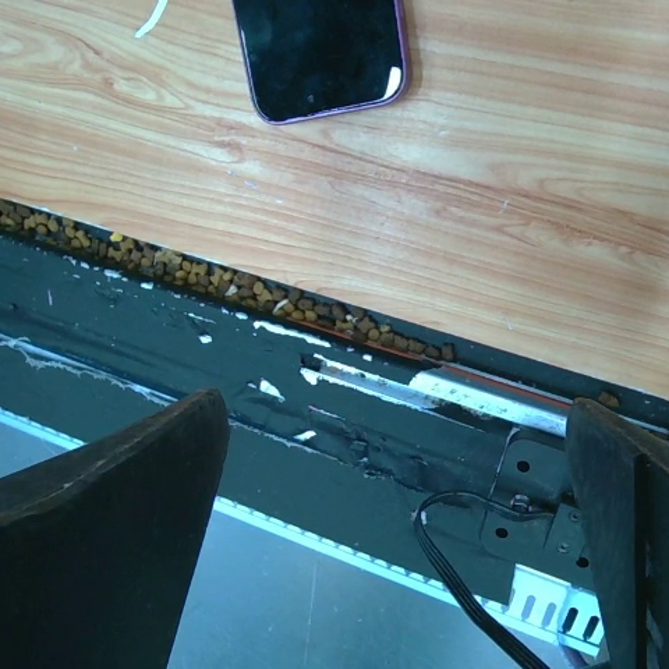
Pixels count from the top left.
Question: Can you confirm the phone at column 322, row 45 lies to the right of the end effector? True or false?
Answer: false

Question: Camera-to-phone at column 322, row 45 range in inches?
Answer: around 9.5 inches

